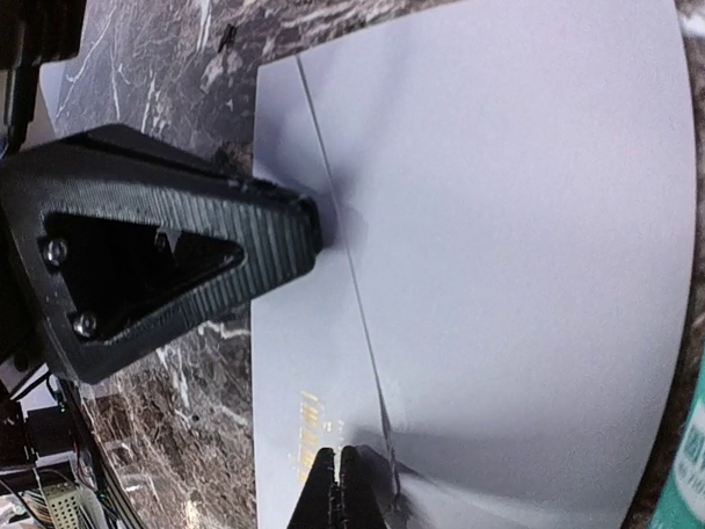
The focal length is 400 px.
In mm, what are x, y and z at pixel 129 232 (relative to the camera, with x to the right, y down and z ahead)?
(-68, -10, 107)

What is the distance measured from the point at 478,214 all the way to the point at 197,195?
56 millimetres

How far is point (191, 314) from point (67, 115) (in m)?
0.430

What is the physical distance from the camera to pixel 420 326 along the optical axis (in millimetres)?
81

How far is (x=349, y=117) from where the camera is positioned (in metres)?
0.091

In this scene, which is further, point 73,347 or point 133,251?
point 133,251

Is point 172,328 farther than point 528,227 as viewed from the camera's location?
Yes

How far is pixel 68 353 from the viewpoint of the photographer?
0.087 m

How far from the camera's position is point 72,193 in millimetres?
72

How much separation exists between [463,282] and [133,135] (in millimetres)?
99

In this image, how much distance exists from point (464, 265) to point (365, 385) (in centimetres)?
3.8

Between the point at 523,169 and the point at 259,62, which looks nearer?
the point at 523,169

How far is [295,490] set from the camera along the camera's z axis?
11.4cm

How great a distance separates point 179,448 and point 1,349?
122 mm

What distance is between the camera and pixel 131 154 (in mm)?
91

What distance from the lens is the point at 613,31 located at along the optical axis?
52mm

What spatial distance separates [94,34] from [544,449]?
1.463 feet

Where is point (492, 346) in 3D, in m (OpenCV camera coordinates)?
(0.026, 0.015, 0.071)

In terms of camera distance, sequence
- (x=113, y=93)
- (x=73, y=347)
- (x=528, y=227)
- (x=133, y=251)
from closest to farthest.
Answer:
(x=528, y=227) → (x=73, y=347) → (x=133, y=251) → (x=113, y=93)

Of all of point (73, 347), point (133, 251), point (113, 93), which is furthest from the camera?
point (113, 93)

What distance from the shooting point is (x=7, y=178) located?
0.066 meters

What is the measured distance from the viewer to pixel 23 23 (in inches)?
2.50

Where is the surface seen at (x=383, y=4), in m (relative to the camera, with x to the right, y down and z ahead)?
(0.008, -0.064, 0.083)
